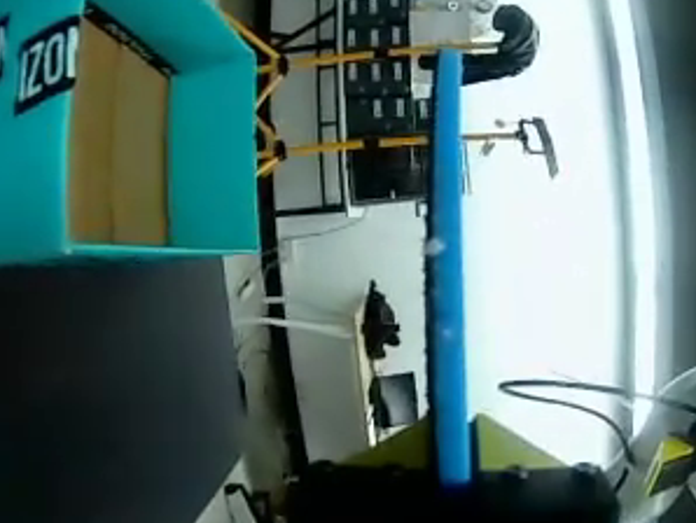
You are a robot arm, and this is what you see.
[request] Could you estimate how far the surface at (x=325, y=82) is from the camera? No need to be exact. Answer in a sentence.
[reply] I'd say 3.0 m.
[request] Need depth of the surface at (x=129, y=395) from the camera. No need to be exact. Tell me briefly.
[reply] About 0.6 m.
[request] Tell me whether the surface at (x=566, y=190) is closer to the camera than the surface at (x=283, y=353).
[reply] Yes
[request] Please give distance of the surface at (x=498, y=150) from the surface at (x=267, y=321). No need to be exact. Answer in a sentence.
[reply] I'd say 1.8 m.
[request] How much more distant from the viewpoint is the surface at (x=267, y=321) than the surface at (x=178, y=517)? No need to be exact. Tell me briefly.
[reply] Approximately 2.3 m.
